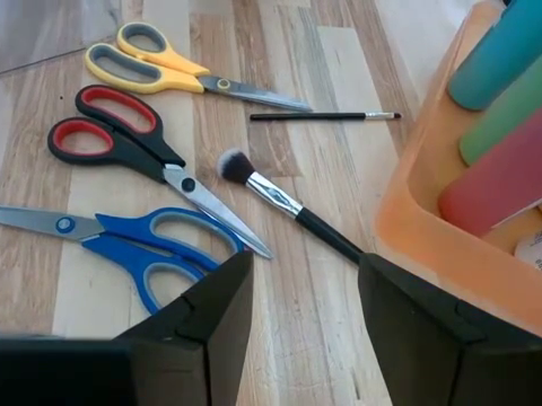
If you cropped inward from the left edge of this photo, which would be cut off first, the fluffy-tipped brush at pixel [236, 170] or the blue scissors at pixel [104, 231]?
the blue scissors
Rejecting the object shown higher in the frame, which of the blue scissors at pixel [104, 231] or the fluffy-tipped brush at pixel [236, 170] would be chosen?
the blue scissors
With the origin at the blue scissors at pixel [104, 231] and x increasing to the left in the image, is the fluffy-tipped brush at pixel [236, 170]'s x coordinate positive or negative?
negative
